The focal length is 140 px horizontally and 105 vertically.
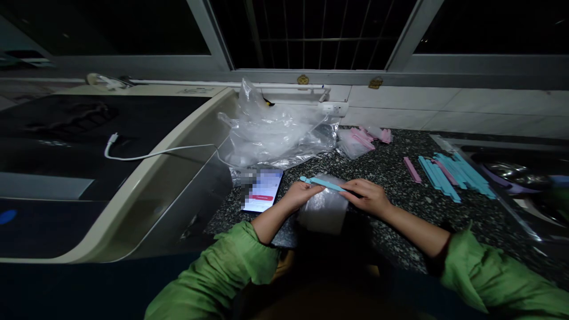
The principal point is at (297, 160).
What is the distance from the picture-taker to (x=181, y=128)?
290mm

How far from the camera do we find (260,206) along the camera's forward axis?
1.107ft

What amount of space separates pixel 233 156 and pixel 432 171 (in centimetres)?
61.4

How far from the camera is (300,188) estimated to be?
0.305 meters

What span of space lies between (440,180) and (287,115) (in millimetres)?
588

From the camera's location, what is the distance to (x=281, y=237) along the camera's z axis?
29.5 centimetres

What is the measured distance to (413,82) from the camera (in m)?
0.438

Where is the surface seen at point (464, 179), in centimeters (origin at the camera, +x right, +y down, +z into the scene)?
(46.5, 7.2, 39.0)

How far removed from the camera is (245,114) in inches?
18.12

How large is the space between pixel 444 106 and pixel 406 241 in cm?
59.9

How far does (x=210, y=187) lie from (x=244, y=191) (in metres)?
0.094

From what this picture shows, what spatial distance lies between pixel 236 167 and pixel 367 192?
380 millimetres

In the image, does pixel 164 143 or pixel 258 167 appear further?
pixel 258 167

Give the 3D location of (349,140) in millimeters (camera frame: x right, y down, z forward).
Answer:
(194, -96, 527)

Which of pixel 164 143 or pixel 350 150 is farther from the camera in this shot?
pixel 350 150

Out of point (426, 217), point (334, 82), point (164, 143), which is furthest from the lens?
point (334, 82)

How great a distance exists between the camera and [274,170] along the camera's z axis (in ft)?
1.395

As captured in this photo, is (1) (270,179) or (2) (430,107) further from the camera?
(2) (430,107)

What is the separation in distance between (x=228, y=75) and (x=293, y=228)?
0.702 meters

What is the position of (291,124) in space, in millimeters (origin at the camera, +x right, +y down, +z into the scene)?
(-22, -168, 499)

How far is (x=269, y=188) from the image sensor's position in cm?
37.0

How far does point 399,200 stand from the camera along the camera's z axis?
0.355m

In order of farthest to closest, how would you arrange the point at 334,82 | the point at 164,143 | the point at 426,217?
the point at 334,82, the point at 426,217, the point at 164,143
